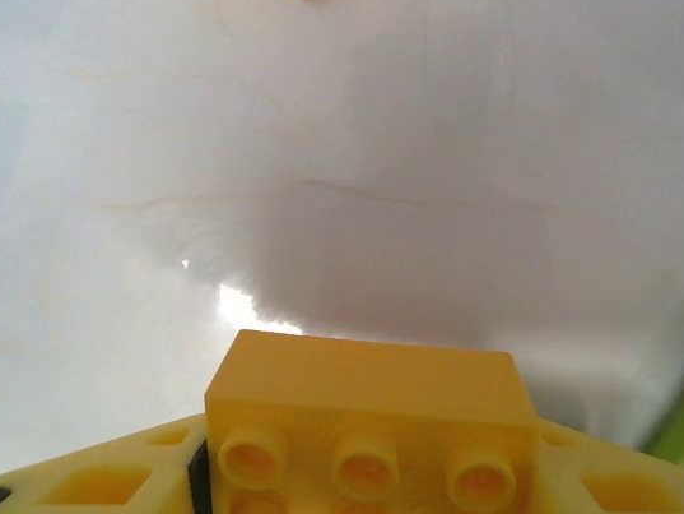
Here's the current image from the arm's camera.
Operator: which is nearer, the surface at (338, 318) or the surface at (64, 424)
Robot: surface at (338, 318)
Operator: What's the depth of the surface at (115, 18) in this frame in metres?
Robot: 0.101
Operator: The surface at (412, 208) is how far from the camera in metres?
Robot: 0.106
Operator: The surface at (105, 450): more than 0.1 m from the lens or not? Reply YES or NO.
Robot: NO
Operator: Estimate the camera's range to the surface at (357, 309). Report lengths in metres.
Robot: 0.115
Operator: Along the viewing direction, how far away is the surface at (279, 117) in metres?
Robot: 0.103
